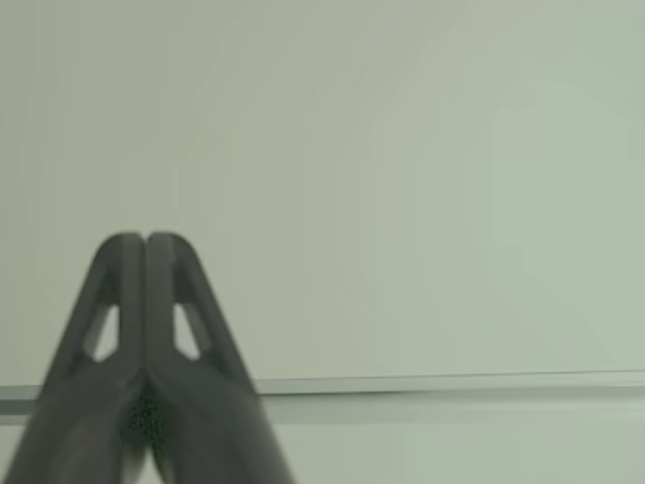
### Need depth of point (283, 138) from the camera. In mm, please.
712

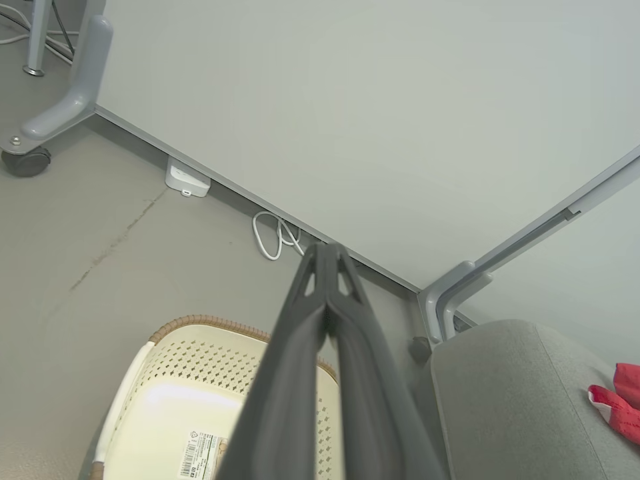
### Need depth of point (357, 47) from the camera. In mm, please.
554

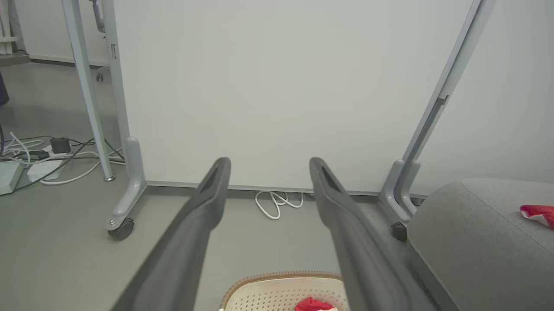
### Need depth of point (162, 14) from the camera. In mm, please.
516

